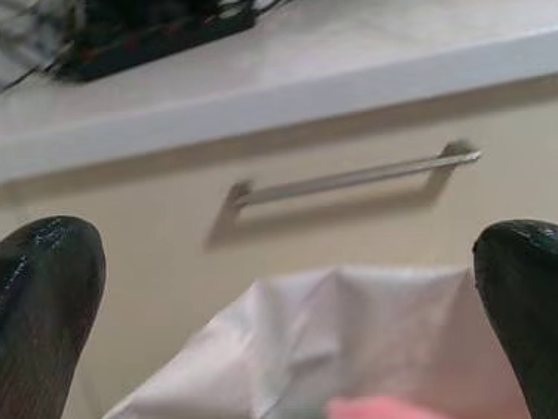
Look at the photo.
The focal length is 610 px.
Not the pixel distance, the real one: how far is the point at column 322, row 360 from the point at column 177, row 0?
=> They're about 46.3 cm apart.
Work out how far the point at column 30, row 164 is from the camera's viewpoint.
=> Roughly 47.0 cm.
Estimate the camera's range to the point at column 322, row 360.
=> Estimated at 51.4 cm.
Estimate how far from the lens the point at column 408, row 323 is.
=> Roughly 48.8 cm from the viewpoint.
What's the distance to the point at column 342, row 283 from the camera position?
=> It's about 47.8 cm away.
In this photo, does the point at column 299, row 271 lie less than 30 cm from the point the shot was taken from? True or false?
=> False
